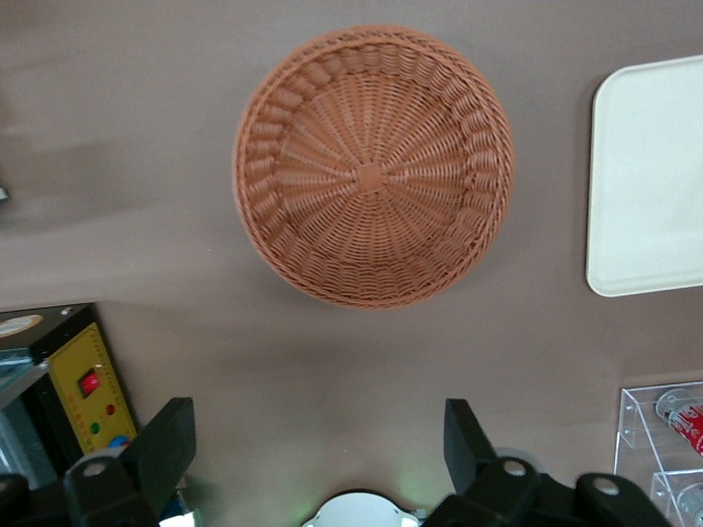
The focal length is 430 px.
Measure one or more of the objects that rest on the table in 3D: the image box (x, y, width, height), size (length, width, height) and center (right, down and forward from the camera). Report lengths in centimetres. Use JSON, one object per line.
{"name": "brown wicker basket", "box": [233, 25, 280, 284], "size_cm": [28.4, 28.0, 6.0], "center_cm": [2.3, -9.3, 47.2]}

